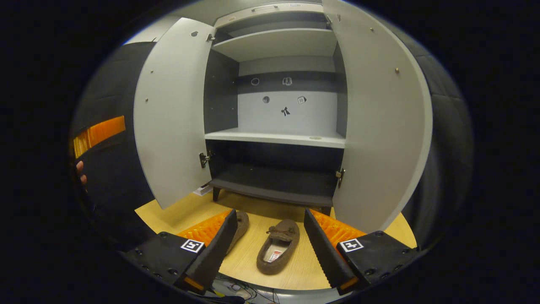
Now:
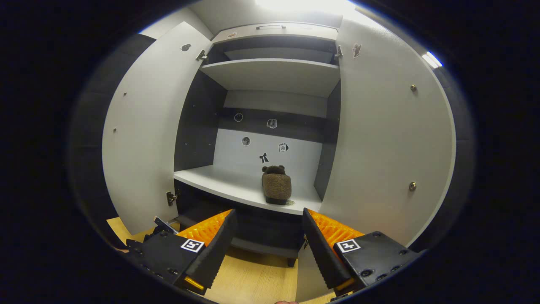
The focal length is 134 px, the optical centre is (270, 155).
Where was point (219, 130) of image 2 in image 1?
[239, 95]
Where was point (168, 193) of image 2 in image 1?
[201, 154]
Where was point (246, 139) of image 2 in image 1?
[266, 98]
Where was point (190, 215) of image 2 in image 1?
[224, 177]
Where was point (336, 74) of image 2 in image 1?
[332, 36]
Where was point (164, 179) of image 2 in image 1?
[196, 140]
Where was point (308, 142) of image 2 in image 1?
[324, 93]
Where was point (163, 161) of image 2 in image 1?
[194, 125]
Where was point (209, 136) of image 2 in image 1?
[230, 102]
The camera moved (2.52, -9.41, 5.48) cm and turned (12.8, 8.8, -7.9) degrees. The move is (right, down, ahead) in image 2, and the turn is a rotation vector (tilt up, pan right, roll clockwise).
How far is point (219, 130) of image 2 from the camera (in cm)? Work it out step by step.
In image 1: (239, 95)
Lens distortion: too large to triangulate
Depth by eye ≈ 62.9 cm
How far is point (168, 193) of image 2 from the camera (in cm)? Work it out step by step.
In image 1: (201, 154)
Lens distortion: too large to triangulate
Depth by eye ≈ 33.6 cm
